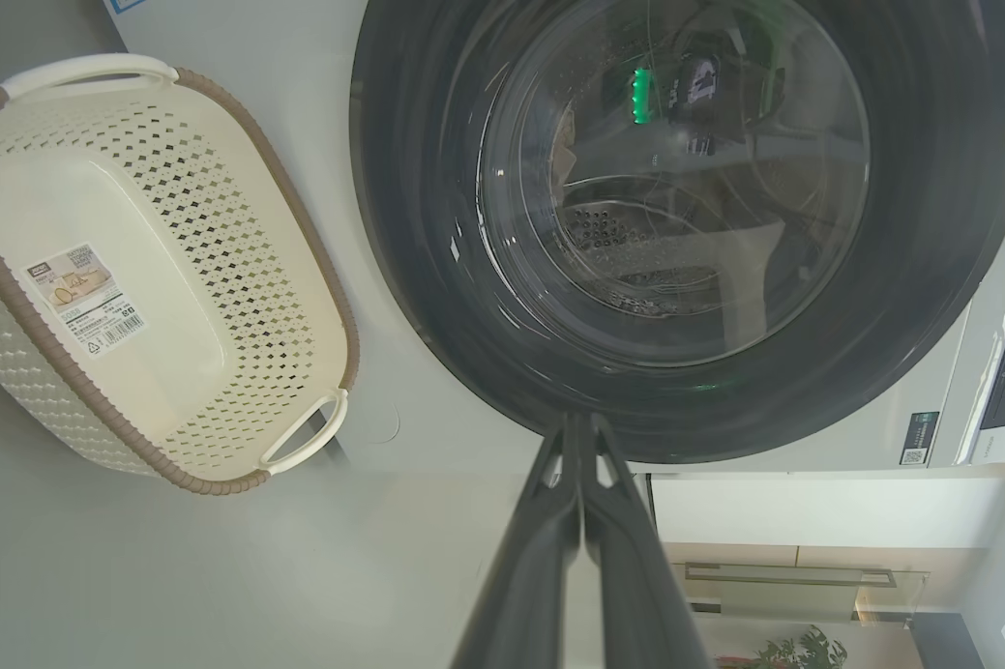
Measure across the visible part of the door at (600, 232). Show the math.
True span: about 46.0 cm
Edge pixels: (367, 232), (1003, 232)
Span in the image = 1003 - 367 = 636 px
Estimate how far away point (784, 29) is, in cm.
32.1
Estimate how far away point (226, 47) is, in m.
0.360
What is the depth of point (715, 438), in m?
0.440
